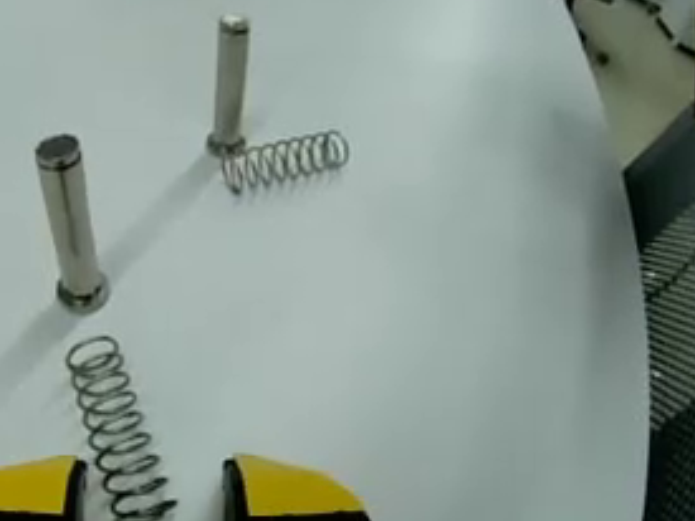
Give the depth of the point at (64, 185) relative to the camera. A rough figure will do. 116 millimeters.
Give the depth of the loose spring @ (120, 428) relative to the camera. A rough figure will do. 129 millimeters.
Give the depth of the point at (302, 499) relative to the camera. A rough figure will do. 96 millimeters.
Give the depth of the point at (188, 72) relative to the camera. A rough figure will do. 258 millimeters.
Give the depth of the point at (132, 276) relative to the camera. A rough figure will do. 163 millimeters.
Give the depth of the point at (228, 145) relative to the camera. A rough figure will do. 215 millimeters.
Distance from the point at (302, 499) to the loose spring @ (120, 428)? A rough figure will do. 61 millimeters.
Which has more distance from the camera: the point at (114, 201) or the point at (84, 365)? The point at (114, 201).
